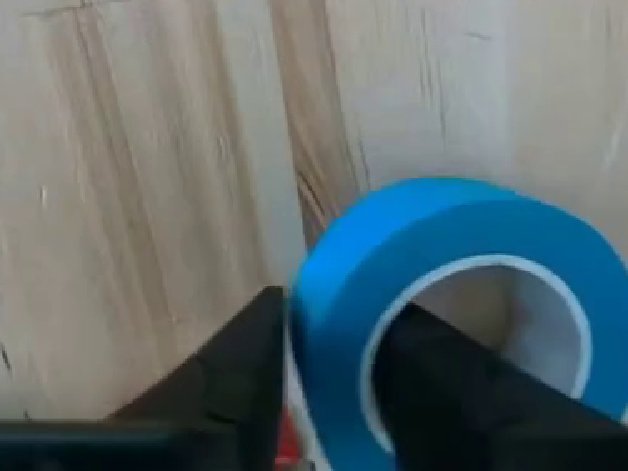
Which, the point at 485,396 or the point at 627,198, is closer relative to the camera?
the point at 485,396

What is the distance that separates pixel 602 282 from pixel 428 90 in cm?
4.8

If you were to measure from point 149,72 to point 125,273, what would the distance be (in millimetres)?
40

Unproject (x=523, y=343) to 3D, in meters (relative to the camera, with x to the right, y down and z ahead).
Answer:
(0.043, 0.022, 0.115)

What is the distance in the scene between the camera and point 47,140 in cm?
10.0

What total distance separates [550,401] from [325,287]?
0.04m

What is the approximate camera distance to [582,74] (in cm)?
11.6

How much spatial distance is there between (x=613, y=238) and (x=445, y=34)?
6.1 centimetres

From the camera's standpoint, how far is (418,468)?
80 mm

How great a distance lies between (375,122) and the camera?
0.11 metres

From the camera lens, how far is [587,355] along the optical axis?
0.10 meters

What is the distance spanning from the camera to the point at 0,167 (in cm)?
9.9

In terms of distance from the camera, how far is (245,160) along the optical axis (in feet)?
0.35

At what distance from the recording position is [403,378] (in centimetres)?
8.4

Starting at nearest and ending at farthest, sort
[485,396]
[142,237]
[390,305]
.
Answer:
[485,396] < [390,305] < [142,237]

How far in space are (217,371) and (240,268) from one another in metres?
0.04

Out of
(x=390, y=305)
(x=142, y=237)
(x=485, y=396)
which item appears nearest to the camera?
(x=485, y=396)

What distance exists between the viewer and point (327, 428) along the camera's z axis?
0.295 ft

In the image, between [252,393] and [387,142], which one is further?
[387,142]

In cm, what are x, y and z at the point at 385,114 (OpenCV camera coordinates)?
(1.4, -2.5, 11.1)

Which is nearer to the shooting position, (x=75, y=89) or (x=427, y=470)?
(x=427, y=470)

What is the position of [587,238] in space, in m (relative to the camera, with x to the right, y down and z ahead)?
(0.046, 0.001, 0.095)

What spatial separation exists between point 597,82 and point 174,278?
98 mm
